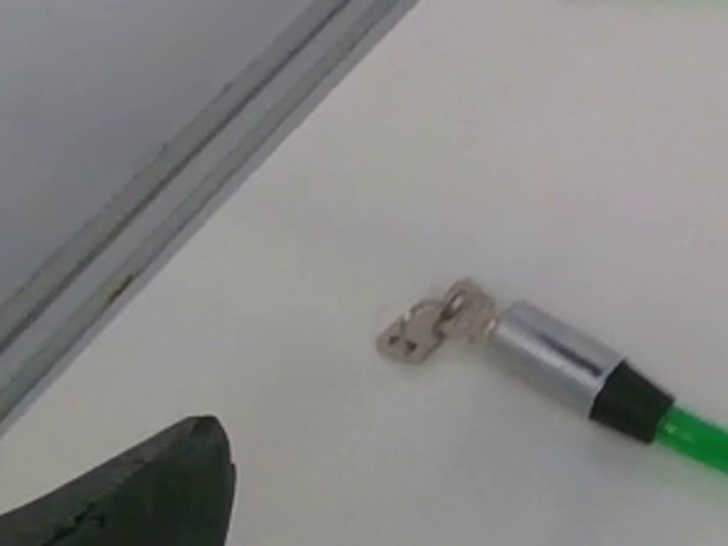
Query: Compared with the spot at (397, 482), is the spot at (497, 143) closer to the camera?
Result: no
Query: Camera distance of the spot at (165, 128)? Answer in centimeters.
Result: 47.3
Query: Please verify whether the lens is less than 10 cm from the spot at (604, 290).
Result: no
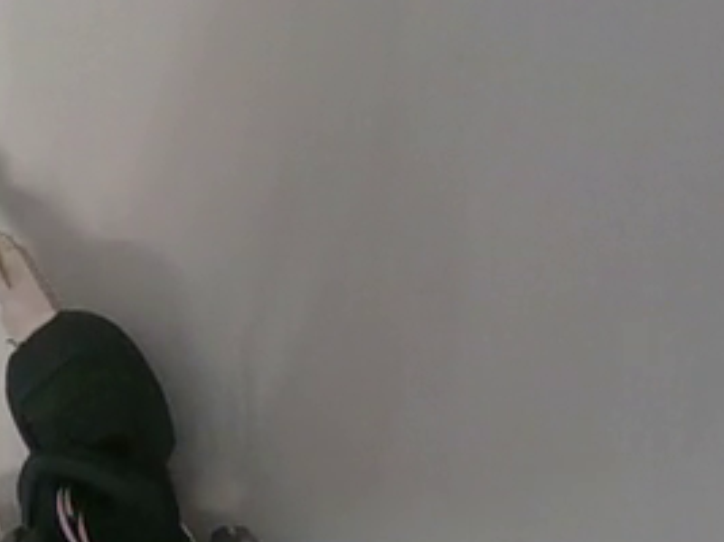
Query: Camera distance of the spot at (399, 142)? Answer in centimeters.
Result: 12.9
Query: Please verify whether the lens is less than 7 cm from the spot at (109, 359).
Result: no
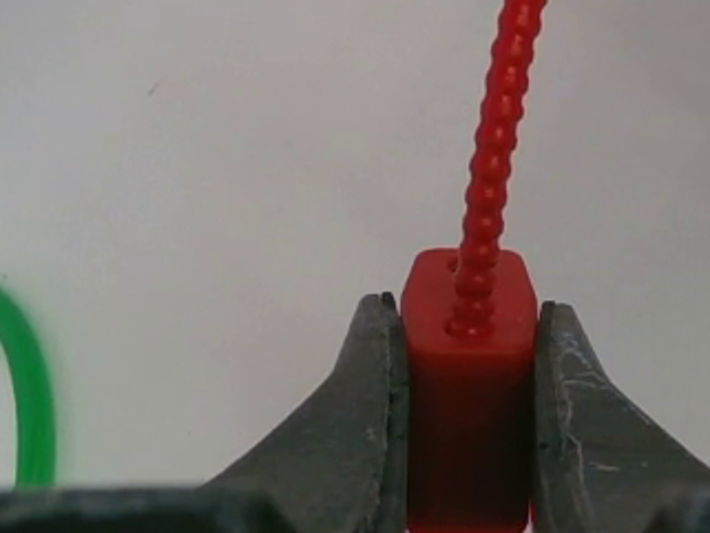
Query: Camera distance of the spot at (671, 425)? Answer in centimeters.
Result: 25.2
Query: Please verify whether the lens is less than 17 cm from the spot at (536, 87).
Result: no
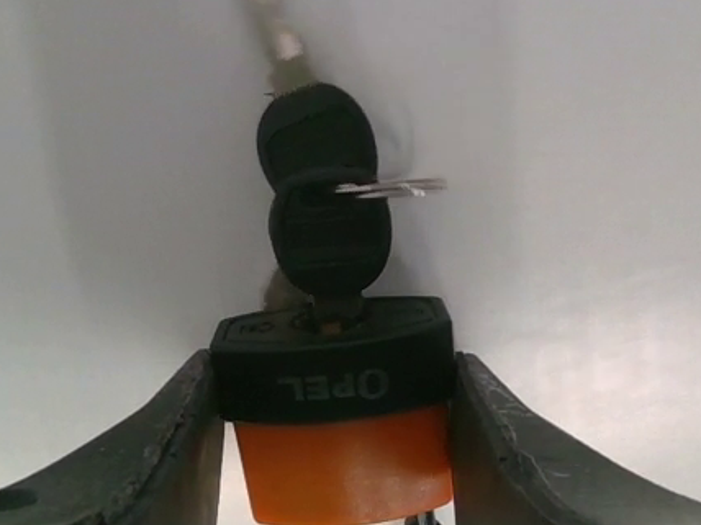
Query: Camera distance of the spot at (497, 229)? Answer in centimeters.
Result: 14.6
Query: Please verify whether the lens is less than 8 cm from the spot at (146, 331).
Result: no
